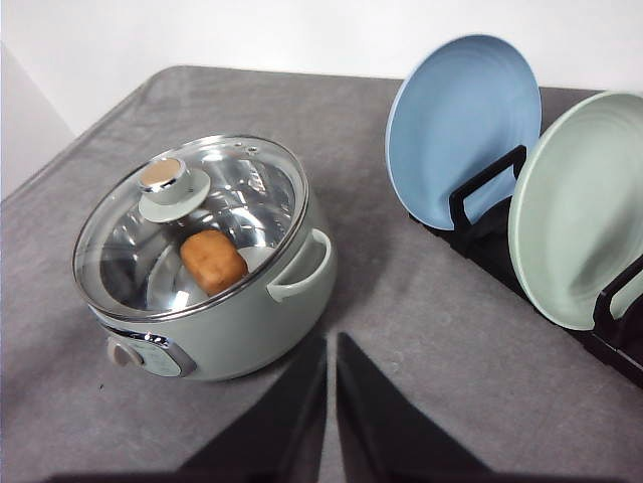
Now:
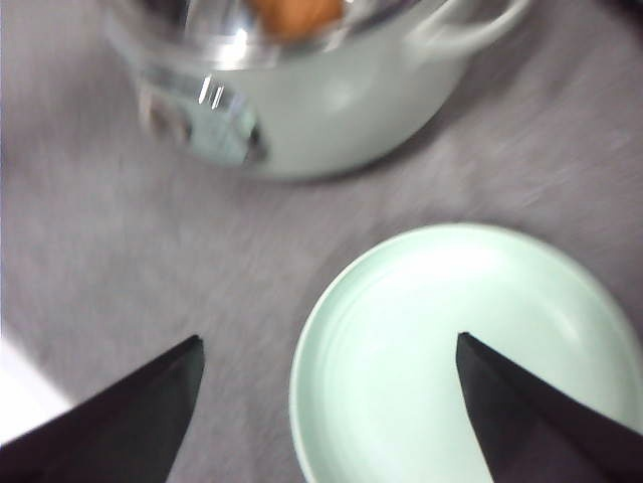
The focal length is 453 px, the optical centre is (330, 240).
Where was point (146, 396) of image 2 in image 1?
on the gripper
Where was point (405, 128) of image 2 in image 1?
[294, 333]
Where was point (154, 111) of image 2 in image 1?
[116, 354]
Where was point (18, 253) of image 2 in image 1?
[20, 467]
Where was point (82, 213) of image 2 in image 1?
[70, 429]
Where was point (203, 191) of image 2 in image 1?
[161, 398]
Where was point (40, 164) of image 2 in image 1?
[41, 393]
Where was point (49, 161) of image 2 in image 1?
[48, 390]
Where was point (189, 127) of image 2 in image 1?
[142, 357]
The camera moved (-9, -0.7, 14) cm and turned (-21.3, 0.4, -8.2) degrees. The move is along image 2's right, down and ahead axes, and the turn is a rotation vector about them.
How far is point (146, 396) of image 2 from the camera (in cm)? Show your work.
Same point in image 1: it moves with the camera, so can't triangulate
Depth by eye ≈ 9.2 cm
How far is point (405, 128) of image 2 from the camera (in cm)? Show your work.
Same point in image 1: (294, 333)
Lens distortion: small
Without the rotation = (294, 333) rotated by (21.3, -0.4, 8.2) degrees = (290, 157)
Shift in x = 290 - 405 = -115 px
Pixels from centre = 290 - 330 = -40 px
Depth = (focal length · move right - pixels from centre · move ahead) / shift = (453 · (-9) - (-40) · 14) / (-115) = (-4077 - (-560)) / (-115) = -3517 / (-115) = 30.6 cm
